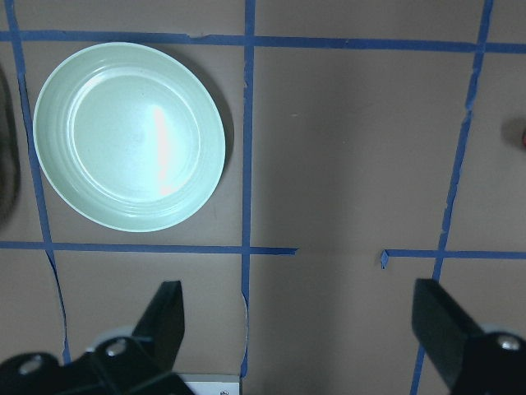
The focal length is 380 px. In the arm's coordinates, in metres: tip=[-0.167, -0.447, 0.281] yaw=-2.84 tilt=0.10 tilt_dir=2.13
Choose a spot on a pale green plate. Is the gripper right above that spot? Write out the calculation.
Pale green plate: pixel (128, 132)
Where the gripper would land: (278, 155)
Error right in the image ≈ -0.162 m
Error up in the image ≈ 0.031 m
Image right, in the arm's axes = (cos(yaw), sin(yaw)) = (cos(-2.84), sin(-2.84)) = (-0.955, -0.297)
Image up, in the arm's axes = (-sin(yaw), cos(yaw)) = (0.297, -0.955)
Move = error right × image right + error up × image up = -0.162 × (-0.955, -0.297) + 0.031 × (0.297, -0.955) = (0.164, 0.019) m
Target = tip + move = (-0.167, -0.447) + (0.164, 0.019) = (-0.003, -0.428) m
Distance to move = √(0.164² + 0.019²) = 0.165 m
Lined up (within 0.02 m)? 0.165 ≥ 0.02, so no
